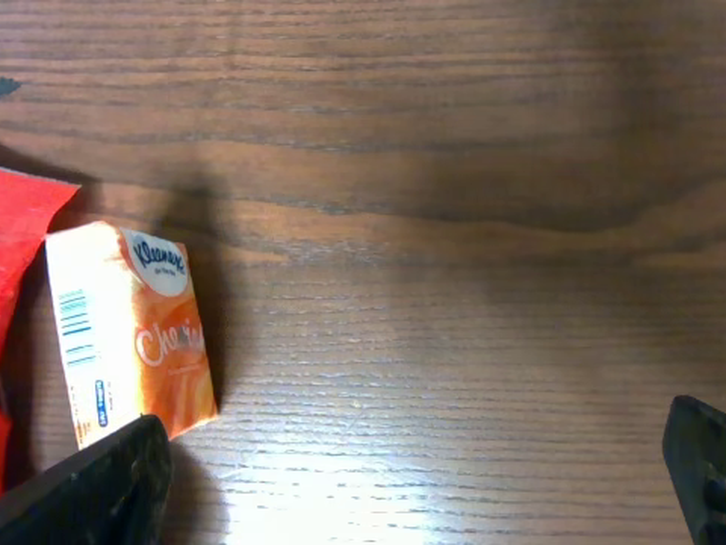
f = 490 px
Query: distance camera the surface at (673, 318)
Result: 18.0 cm
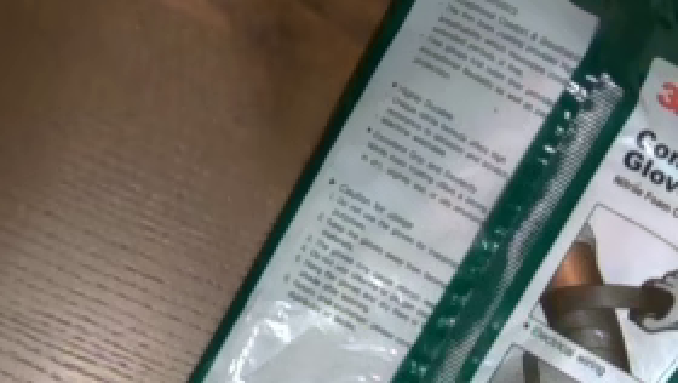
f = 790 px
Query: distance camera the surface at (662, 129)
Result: 23.2 cm
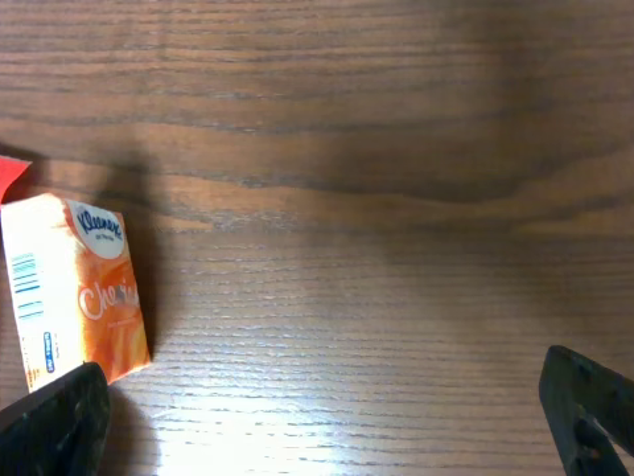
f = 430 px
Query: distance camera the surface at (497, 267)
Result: 19.2 cm
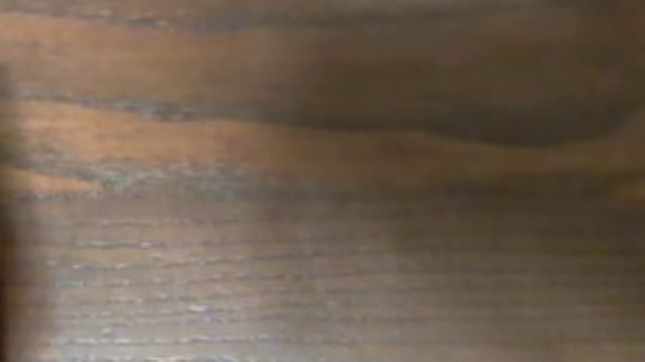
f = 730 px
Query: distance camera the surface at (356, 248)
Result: 19.7 cm
